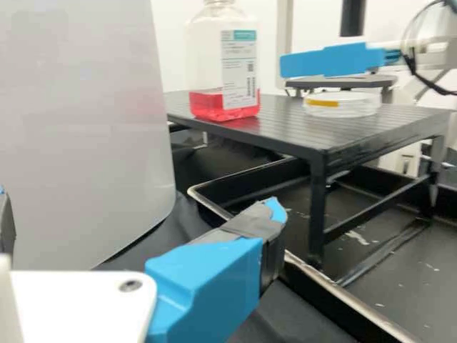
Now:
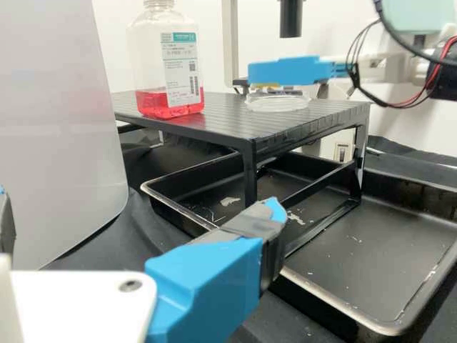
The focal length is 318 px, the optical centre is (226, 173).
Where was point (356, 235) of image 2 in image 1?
[430, 262]
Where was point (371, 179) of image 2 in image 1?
[449, 198]
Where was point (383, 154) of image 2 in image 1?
[452, 168]
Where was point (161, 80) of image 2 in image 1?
[218, 80]
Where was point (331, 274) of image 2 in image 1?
[404, 307]
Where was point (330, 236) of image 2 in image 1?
[399, 261]
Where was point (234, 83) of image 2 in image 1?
[287, 84]
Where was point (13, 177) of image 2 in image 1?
[67, 177]
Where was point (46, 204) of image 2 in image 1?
[97, 205]
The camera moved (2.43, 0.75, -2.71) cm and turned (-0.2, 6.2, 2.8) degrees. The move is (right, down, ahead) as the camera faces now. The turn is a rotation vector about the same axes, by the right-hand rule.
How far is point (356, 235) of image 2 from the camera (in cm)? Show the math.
In image 1: (430, 262)
Lens distortion: too large to triangulate
Depth ≈ 39.7 cm
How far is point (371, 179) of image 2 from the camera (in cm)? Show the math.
In image 1: (449, 198)
Lens distortion: too large to triangulate
Depth ≈ 47.2 cm
